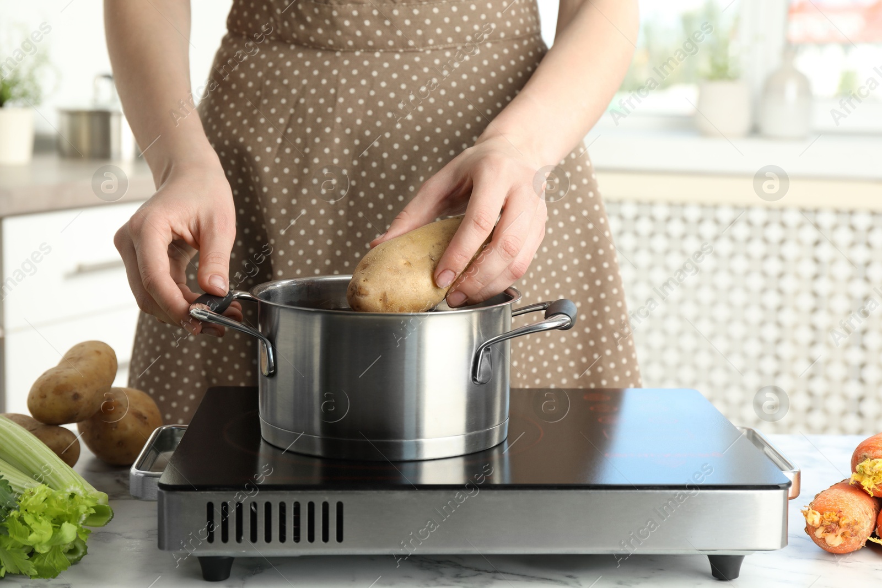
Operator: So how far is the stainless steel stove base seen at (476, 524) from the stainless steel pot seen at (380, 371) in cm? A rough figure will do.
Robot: 13cm
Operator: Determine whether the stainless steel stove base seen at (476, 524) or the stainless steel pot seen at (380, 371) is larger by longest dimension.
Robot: the stainless steel stove base
